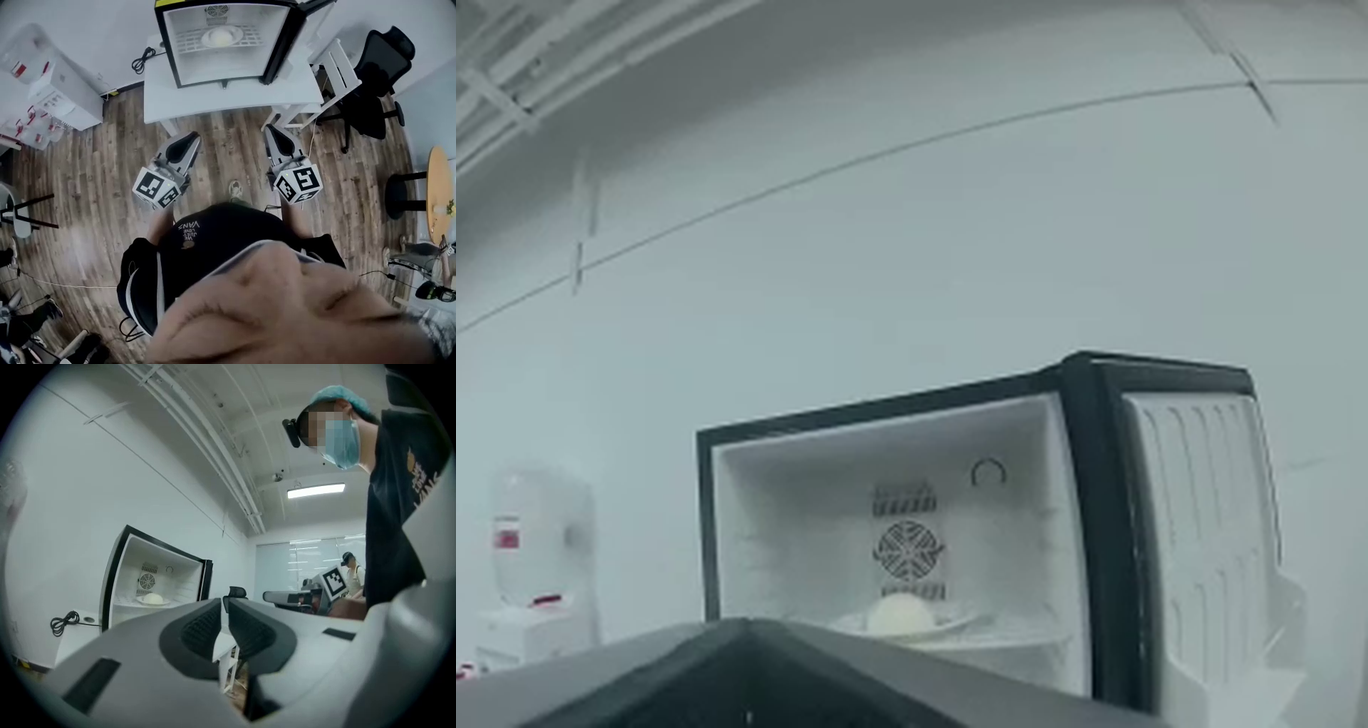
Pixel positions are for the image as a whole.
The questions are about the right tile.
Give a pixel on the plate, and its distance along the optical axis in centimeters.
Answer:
(951, 625), 45.5 centimeters

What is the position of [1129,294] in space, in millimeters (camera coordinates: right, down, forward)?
(544, -171, 1157)

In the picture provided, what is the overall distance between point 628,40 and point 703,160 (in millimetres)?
538

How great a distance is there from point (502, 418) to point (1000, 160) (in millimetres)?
2016

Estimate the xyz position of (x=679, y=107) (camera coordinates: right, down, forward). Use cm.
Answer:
(-86.0, -107.4, 153.3)

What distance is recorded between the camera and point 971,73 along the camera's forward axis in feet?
4.495

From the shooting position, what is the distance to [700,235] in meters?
1.362

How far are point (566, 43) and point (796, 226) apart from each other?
4.007 feet

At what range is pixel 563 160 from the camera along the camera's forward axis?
5.247 ft

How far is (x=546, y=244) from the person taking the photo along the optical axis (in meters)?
1.481

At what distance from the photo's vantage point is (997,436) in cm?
57.1

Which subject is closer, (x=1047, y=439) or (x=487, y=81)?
(x=1047, y=439)

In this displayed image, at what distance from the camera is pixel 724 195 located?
4.540 ft

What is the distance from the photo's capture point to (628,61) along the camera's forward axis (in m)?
1.284

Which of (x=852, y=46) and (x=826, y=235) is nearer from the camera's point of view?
(x=826, y=235)

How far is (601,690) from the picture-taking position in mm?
55

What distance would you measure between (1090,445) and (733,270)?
1197 millimetres

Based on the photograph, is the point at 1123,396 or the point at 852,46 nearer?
the point at 1123,396
